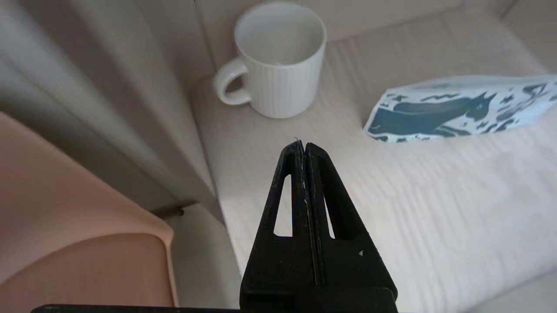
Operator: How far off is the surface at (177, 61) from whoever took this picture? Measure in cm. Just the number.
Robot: 32.5
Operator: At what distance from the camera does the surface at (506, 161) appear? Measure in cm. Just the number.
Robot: 32.1
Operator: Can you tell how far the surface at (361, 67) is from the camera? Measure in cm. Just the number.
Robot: 37.4
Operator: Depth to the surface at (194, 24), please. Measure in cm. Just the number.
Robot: 29.8
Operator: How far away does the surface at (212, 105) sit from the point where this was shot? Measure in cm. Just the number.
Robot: 34.0
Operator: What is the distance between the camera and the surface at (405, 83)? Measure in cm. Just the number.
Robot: 36.4
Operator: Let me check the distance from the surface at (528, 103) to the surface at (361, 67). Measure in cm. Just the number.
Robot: 18.5
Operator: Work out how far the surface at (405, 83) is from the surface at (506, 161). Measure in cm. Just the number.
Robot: 14.6
